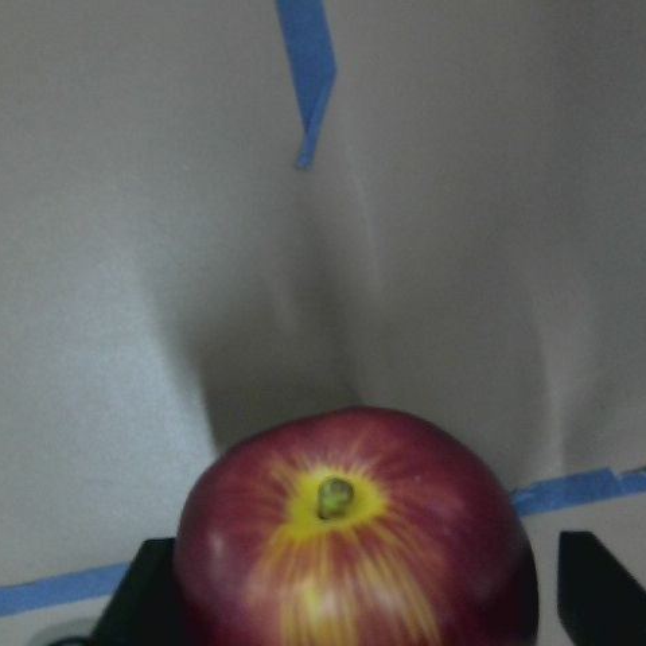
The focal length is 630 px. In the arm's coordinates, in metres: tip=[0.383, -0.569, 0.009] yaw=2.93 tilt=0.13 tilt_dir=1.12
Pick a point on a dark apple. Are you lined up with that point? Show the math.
Dark apple: at (346, 528)
Going straight down, the gripper lands at: (361, 521)
Offset right in the picture: about -0.005 m
Offset up in the picture: about 0.027 m
Picture right, in the arm's axes = (cos(yaw), sin(yaw)) = (cos(2.93), sin(2.93)) = (-0.978, 0.210)
Picture up, in the arm's axes = (-sin(yaw), cos(yaw)) = (-0.210, -0.978)
Move = offset right * picture right + offset up * picture up = -0.005 * (-0.978, 0.210) + 0.027 * (-0.210, -0.978) = (-0.001, -0.027) m
New position = tip + move = (0.383, -0.569) + (-0.001, -0.027) = (0.382, -0.596) m
Distance to move = sqrt((-0.001)^2 + (-0.027)^2) = 0.027 m
Lined up (within 0.02 m)? 0.027 >= 0.02, so no
